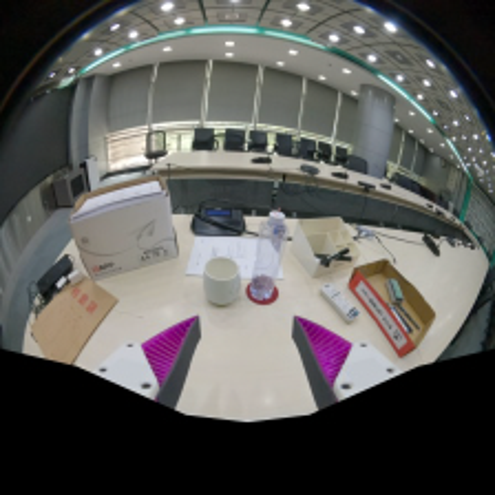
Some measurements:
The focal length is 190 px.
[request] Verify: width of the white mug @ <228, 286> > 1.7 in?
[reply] Yep
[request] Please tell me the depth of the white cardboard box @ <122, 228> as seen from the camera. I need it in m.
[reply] Somewhere near 0.434 m.
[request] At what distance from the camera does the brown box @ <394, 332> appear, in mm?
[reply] Somewhere near 376 mm.
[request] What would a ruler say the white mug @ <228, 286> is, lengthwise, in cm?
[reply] It's about 11.4 cm long.
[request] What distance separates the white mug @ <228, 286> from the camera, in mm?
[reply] Somewhere near 426 mm.
